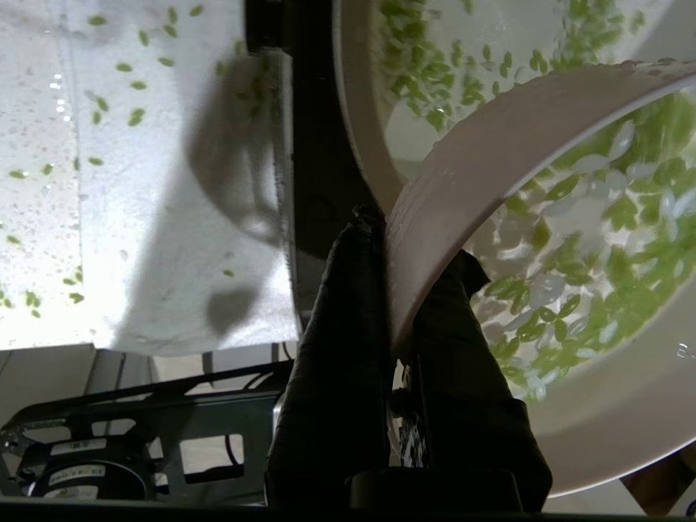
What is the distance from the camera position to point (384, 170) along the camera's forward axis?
16.7 cm

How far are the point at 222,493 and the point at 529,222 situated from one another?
0.435 meters

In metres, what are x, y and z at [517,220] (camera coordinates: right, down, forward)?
(0.053, -0.013, 0.147)

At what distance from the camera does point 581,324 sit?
0.546 feet

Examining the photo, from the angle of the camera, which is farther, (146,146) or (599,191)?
(146,146)

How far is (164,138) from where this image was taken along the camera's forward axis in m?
0.301

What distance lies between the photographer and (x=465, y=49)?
0.869 feet

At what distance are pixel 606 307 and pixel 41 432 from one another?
1.384ft

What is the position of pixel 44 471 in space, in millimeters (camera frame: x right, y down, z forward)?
(-242, 168, 367)

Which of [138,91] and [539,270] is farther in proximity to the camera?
[138,91]

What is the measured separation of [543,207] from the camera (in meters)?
0.145

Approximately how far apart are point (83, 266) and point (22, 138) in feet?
0.317

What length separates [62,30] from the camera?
255 millimetres

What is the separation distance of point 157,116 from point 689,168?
27.6cm

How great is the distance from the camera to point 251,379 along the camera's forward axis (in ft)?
1.396

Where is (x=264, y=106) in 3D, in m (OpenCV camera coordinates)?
(-0.054, -0.101, 0.307)

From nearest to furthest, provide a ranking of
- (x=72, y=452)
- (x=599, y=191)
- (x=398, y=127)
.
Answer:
1. (x=599, y=191)
2. (x=398, y=127)
3. (x=72, y=452)

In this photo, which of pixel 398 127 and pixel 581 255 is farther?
pixel 398 127

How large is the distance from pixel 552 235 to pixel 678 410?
8.5cm

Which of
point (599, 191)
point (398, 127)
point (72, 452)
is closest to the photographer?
point (599, 191)

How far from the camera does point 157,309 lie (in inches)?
14.62

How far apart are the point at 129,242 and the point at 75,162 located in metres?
0.065

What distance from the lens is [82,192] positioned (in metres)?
0.308
